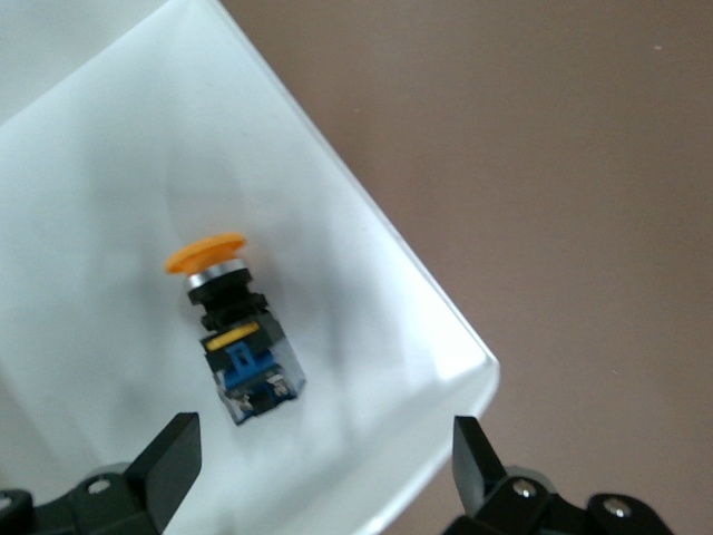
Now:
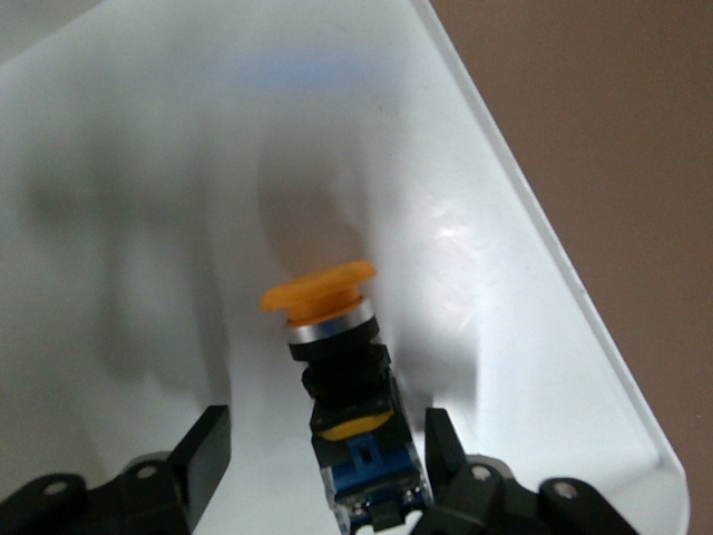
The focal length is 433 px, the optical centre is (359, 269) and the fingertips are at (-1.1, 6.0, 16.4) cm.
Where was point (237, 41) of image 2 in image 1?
[147, 102]
